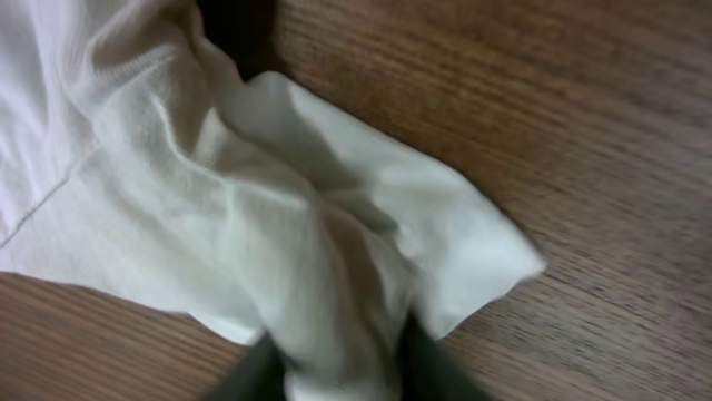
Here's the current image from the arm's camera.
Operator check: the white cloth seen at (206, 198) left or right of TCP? left
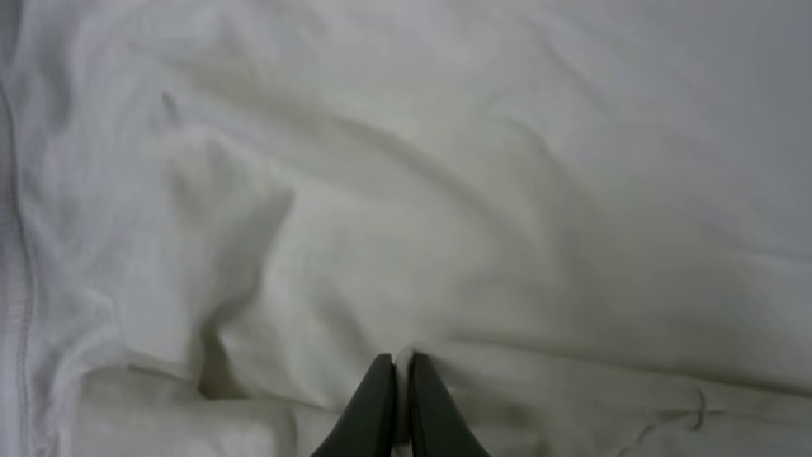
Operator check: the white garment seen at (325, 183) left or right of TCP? left
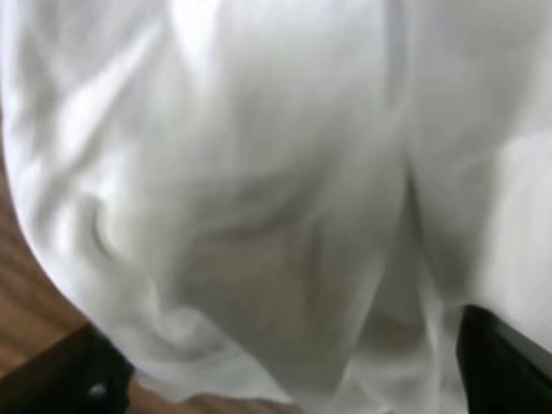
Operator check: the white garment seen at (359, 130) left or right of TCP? right
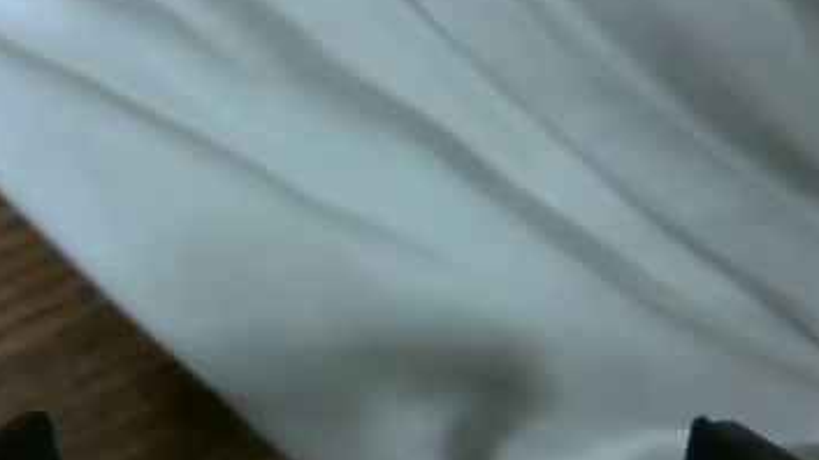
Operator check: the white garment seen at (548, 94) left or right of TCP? right
